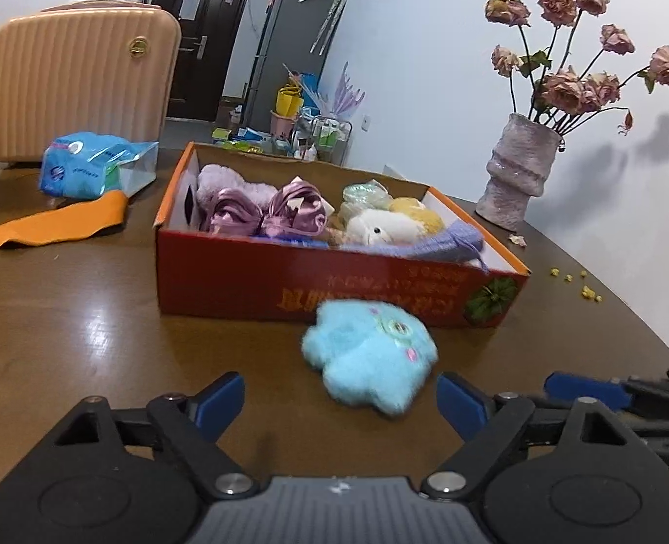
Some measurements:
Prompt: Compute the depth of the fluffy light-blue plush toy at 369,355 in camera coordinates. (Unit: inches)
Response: 8.9in

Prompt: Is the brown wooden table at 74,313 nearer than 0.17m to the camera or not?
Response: Nope

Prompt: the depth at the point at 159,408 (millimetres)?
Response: 85mm

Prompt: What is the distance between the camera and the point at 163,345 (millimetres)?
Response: 221mm

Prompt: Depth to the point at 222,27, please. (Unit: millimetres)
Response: 3591mm

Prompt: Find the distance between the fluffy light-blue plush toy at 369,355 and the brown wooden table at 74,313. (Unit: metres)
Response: 0.211m

